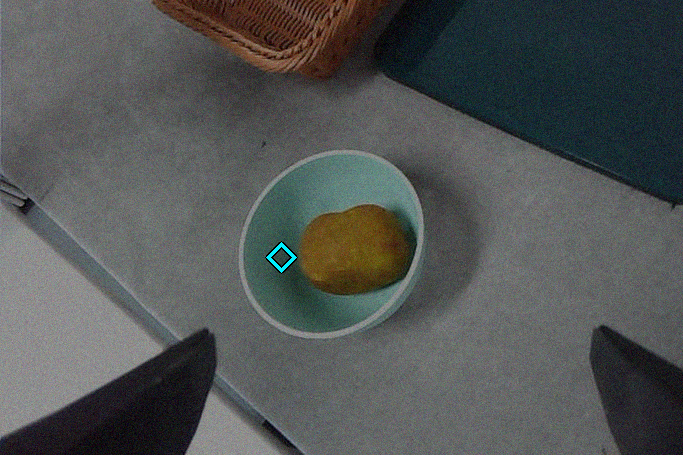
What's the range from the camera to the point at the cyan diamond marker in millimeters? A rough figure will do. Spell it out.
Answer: three hundred seventy-two millimetres
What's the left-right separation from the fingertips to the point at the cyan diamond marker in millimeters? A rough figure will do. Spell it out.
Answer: eighty-three millimetres left
